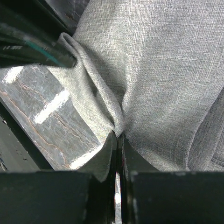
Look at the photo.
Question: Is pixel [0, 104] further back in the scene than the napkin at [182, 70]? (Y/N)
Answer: Y

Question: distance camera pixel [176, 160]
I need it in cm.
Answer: ~13.0 centimetres

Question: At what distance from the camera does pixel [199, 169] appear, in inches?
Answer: ~5.2 inches

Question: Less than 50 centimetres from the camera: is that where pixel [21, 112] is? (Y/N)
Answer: Y

